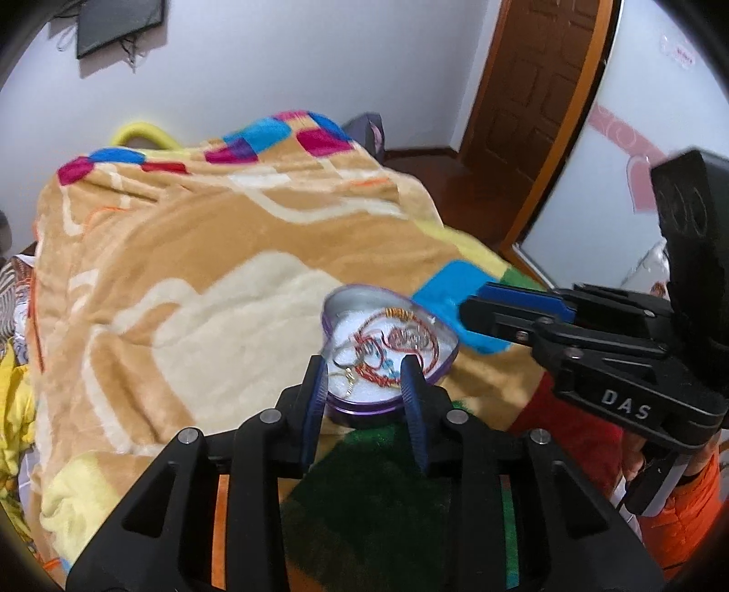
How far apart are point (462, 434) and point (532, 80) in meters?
2.00

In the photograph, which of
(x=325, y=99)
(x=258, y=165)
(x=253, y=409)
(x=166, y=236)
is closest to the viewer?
(x=253, y=409)

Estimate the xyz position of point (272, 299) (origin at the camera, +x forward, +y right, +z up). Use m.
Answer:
(0.234, -0.080, -0.005)

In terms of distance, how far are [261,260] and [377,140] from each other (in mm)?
1261

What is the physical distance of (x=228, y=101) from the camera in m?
0.94

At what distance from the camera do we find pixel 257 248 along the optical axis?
25.0 cm

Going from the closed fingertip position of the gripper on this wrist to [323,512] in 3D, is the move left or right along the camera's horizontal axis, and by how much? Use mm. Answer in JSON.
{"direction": "left", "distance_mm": 25}

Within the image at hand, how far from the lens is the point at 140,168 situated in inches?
14.29

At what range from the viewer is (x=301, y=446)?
71mm

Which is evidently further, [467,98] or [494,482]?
[467,98]

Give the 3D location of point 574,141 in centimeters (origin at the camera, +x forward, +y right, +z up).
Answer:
(72.1, 79.7, 57.9)

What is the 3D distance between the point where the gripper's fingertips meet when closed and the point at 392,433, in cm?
7.2

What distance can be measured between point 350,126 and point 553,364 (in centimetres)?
148.2

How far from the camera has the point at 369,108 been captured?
137.8 cm

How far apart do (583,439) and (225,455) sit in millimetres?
253

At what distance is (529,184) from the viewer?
1.51 metres

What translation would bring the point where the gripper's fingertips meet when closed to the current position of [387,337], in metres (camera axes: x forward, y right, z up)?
(0.068, 0.016, 0.004)

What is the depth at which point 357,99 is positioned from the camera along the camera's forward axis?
1.29 metres

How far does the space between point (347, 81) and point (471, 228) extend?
3.427 feet

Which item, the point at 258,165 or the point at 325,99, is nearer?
the point at 258,165

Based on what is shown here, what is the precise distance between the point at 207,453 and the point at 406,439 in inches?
5.38

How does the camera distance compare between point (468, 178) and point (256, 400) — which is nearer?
point (256, 400)

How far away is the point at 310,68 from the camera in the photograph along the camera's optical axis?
1.02 metres

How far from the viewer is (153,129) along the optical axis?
0.79m

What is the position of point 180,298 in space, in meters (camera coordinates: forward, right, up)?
(0.209, -0.163, -0.004)

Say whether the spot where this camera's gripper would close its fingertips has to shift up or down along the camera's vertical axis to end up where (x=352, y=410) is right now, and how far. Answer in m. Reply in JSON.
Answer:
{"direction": "down", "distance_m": 0.032}

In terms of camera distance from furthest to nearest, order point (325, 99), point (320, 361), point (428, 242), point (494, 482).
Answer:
point (325, 99)
point (428, 242)
point (320, 361)
point (494, 482)
